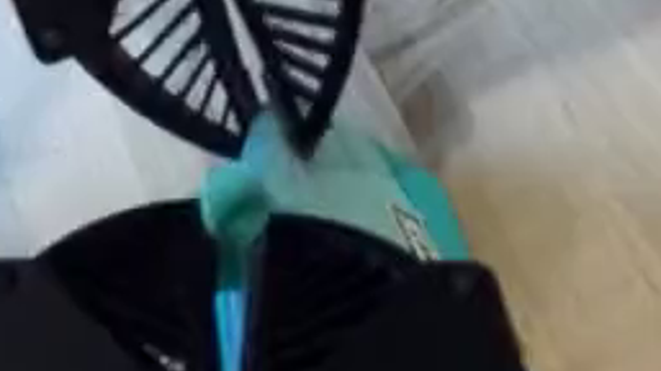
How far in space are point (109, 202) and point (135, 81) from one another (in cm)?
12.5

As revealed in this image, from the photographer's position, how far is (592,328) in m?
0.292

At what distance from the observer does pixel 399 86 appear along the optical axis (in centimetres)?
32.6

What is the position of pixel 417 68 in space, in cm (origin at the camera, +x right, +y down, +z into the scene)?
(2.9, -4.0, 32.7)

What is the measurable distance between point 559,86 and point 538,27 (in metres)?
0.023

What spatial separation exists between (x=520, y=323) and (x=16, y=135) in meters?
0.193

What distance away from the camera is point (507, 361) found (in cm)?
13.8

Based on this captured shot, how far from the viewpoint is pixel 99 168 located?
1.108ft

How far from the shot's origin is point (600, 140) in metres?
0.308

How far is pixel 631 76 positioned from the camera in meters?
0.313

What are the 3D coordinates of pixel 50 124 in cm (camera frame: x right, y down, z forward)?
(-10.6, -2.3, 34.7)

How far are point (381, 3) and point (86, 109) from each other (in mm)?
116

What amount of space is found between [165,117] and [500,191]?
0.127 meters

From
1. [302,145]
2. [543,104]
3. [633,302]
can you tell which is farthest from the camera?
[543,104]

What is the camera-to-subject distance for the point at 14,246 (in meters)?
0.334

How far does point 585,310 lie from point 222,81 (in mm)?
134

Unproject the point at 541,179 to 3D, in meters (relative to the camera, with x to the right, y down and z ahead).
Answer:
(0.066, -0.002, 0.308)

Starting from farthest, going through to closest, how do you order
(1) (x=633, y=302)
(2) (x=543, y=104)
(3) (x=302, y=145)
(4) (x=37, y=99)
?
(4) (x=37, y=99) > (2) (x=543, y=104) > (1) (x=633, y=302) > (3) (x=302, y=145)

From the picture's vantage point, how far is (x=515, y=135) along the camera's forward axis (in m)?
0.314

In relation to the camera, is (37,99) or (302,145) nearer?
(302,145)

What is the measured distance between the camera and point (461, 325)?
14.3cm
